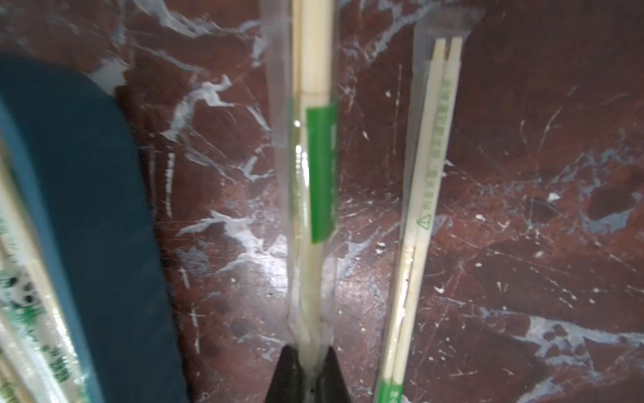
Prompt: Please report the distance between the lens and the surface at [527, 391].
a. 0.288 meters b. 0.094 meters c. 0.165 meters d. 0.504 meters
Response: c

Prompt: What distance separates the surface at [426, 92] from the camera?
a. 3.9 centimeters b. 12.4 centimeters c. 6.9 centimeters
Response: b

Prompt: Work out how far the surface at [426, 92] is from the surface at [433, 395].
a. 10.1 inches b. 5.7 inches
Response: b

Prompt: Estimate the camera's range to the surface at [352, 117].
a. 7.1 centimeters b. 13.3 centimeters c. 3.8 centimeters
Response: b

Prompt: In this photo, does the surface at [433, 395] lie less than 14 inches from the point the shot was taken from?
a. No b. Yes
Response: b

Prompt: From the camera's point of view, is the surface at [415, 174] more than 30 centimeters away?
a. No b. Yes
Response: a

